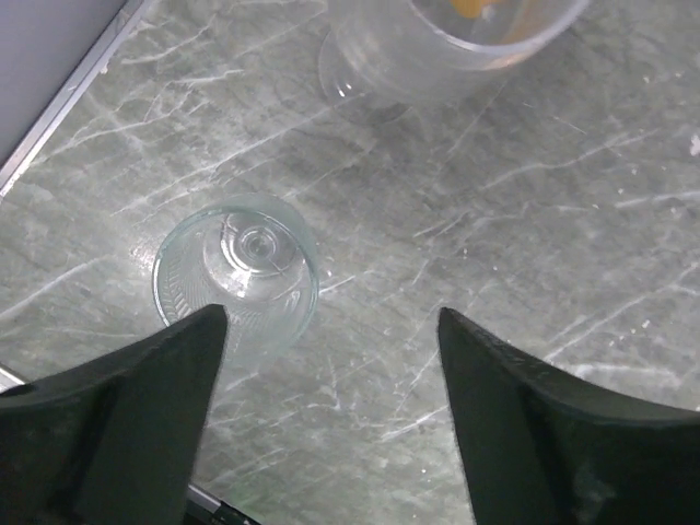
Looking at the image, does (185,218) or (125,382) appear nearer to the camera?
(125,382)

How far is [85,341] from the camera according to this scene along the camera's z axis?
11.40 inches

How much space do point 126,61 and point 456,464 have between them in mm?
370

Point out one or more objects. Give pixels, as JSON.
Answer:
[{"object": "clear glass", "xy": [242, 268]}]

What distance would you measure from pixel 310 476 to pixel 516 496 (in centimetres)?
28.8

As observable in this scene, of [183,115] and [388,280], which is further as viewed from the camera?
[388,280]

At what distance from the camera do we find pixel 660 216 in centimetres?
31.2

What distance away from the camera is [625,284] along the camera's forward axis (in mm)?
322

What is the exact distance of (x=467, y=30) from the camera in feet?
0.875

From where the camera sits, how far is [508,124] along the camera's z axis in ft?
0.932

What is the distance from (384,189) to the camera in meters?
0.286

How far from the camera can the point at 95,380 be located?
8.2 cm

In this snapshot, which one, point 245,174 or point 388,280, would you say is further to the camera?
point 388,280

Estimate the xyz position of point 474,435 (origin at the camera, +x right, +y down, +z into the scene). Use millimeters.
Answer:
(31, 43, 106)

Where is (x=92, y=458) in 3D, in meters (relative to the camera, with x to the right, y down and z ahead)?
(-0.044, 0.033, 0.073)

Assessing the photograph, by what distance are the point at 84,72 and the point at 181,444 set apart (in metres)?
0.244

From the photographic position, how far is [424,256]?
0.300m
